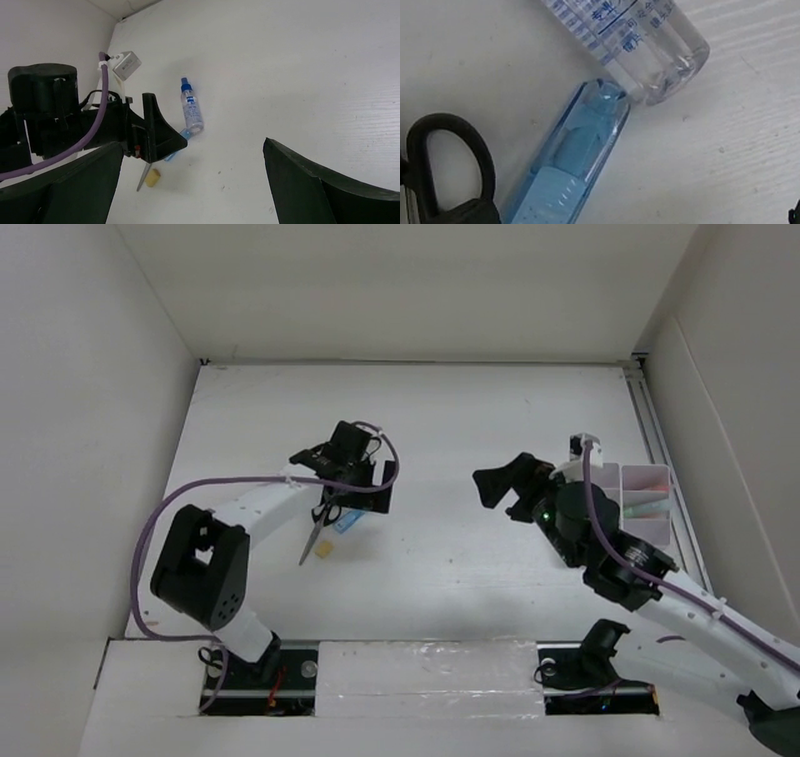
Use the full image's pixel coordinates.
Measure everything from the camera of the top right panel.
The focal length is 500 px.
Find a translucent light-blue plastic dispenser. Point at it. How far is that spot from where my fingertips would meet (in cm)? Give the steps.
Where the fingertips would meet: at (645, 209), depth ≈ 14.9 cm
Translucent light-blue plastic dispenser: at (561, 187), depth ≈ 18.5 cm
Forward = object depth - fingertip depth = 18.5 - 14.9 = 3.6 cm
Right of the fingertips ≈ -3.3 cm
Down from the fingertips ≈ -0.4 cm
Distance = sqrt(forward^2 + right^2 + down^2) = sqrt(3.6^2 + (-3.3)^2 + (-0.4)^2) = 4.9 cm
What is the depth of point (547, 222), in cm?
19.0
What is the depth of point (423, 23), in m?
0.171
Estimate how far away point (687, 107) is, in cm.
19.3
